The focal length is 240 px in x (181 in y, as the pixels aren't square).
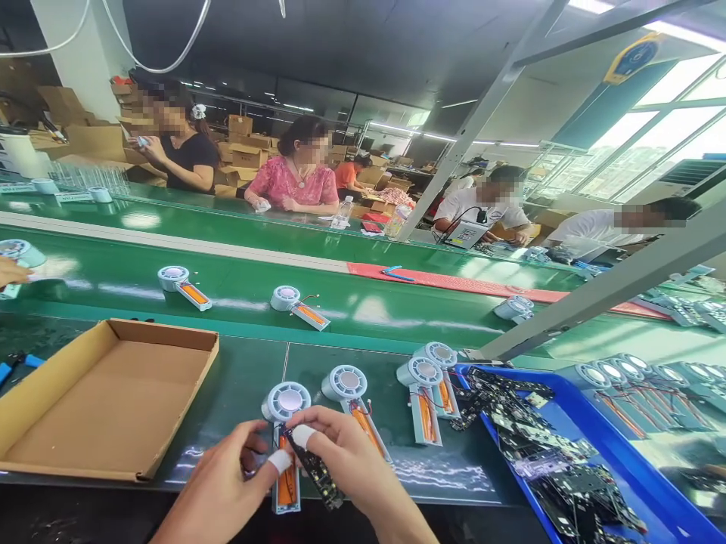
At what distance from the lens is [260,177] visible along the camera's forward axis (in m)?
1.086

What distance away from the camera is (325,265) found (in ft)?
2.492

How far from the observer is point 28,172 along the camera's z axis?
65.6 cm

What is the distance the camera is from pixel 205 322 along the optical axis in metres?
0.420

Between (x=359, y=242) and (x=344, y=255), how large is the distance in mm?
140

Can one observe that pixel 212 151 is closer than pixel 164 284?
No

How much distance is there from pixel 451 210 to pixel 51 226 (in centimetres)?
191.1

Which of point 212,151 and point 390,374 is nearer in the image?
point 390,374

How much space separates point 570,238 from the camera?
170.1 cm

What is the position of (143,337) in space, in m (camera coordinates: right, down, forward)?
(-0.356, 0.144, 0.319)

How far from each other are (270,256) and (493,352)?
644mm

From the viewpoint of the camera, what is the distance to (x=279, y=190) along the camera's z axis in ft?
3.669

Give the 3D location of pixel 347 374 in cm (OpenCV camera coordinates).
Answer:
(-2.5, 20.9, 37.0)

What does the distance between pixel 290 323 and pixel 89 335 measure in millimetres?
335

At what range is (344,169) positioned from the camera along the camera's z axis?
114.32 inches

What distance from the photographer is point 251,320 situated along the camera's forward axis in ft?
1.543

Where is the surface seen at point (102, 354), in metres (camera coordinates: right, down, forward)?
(-0.400, 0.172, 0.286)

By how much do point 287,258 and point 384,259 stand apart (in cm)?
74.7

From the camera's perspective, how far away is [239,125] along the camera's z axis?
373.9 cm

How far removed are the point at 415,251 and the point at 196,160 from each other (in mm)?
1320
